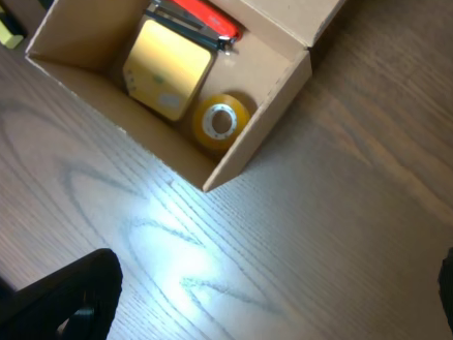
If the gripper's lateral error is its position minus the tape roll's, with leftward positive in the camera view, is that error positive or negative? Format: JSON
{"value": "negative"}

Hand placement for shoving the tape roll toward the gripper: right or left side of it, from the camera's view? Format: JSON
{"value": "left"}

